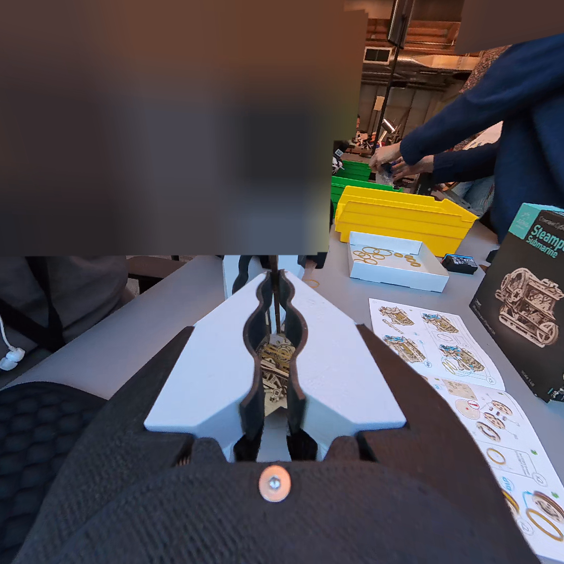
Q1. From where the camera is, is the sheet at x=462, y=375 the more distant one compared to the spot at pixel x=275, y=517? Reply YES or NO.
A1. YES

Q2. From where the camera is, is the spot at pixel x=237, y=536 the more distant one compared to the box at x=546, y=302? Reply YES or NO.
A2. NO

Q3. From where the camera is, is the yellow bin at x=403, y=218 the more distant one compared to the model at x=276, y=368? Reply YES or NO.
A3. YES

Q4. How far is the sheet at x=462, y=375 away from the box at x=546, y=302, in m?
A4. From the sheet at x=462, y=375 to the box at x=546, y=302 it is 0.124 m.

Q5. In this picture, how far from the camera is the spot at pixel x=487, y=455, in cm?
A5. The depth of the spot at pixel x=487, y=455 is 22.9 cm.

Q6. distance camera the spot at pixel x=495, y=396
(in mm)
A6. The range from the camera to the spot at pixel x=495, y=396 is 284 mm.

